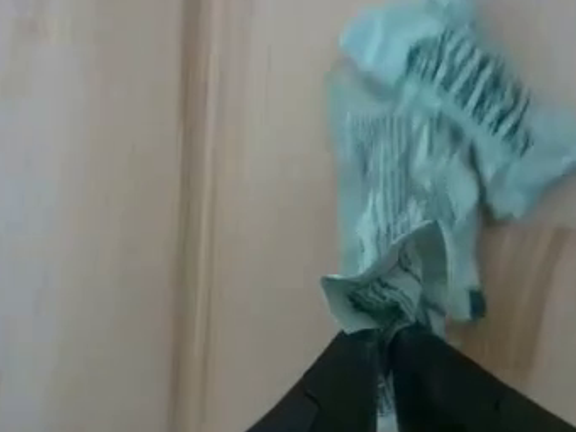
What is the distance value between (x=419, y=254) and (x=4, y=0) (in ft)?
0.391

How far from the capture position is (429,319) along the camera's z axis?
0.117 meters

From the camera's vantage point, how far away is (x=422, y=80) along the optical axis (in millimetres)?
121

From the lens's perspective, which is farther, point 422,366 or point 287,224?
point 287,224

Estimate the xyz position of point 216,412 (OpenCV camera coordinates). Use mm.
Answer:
(-17, 46, 128)

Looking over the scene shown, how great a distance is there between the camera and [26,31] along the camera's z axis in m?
0.143

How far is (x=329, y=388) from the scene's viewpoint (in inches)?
2.87

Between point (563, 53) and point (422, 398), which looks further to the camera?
point (563, 53)

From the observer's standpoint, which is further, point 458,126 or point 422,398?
point 458,126

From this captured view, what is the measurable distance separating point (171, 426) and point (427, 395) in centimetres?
7.8

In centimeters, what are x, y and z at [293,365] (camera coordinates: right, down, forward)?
(0.2, 3.5, 12.6)

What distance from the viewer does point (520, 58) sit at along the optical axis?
0.124m

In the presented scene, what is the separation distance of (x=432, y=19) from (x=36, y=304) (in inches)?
4.50

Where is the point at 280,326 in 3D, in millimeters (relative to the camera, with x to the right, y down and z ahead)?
(-2, 26, 128)

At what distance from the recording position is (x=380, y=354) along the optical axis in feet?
0.290

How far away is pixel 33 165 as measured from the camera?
14.0cm

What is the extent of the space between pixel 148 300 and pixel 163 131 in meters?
0.041

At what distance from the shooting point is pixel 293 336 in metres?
0.127

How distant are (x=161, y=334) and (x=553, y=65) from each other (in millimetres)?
111

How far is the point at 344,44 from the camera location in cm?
12.8
